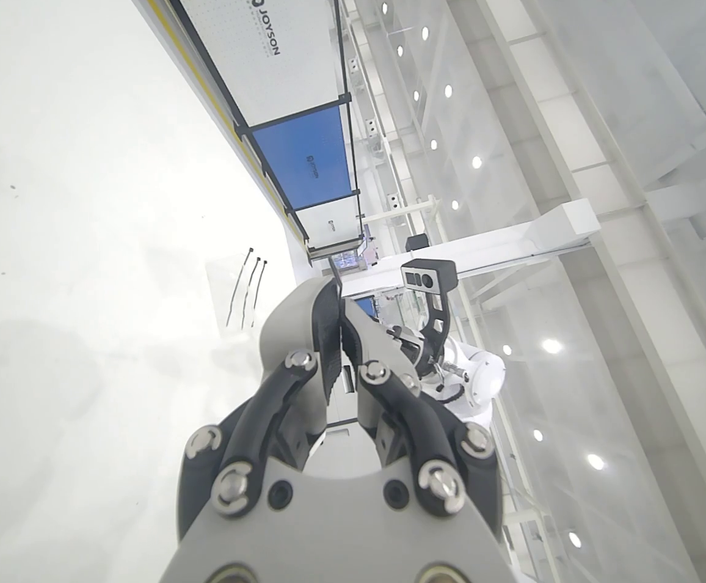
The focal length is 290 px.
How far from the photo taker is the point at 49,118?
16.2 cm

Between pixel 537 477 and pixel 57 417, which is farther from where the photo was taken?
pixel 537 477

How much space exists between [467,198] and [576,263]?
1813 mm

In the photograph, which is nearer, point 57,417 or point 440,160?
point 57,417

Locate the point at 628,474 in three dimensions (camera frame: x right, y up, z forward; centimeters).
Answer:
(253.5, -167.2, 251.3)

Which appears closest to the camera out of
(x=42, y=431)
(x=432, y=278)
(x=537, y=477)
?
(x=42, y=431)

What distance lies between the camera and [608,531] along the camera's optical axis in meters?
2.757

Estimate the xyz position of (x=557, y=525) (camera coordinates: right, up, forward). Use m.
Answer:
(2.632, -2.988, 3.502)

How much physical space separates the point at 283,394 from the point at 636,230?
3.325 m

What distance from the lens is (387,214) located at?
479.4 cm

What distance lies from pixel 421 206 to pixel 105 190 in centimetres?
490.4

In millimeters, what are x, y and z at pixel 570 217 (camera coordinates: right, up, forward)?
(1751, 600, 2345)

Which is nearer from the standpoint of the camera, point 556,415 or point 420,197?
point 556,415

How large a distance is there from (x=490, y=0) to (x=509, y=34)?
57.4 centimetres

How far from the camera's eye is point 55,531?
0.110 m

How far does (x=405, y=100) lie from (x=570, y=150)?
136.04 inches

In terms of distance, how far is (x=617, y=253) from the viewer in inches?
91.85

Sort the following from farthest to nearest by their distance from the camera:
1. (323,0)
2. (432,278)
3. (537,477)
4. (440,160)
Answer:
(440,160), (537,477), (323,0), (432,278)

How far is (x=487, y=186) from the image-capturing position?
388.4 centimetres

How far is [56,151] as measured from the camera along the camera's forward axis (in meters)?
0.163

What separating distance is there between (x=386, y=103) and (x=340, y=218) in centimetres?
345.8

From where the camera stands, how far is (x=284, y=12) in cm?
153.2

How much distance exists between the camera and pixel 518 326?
3.818 m
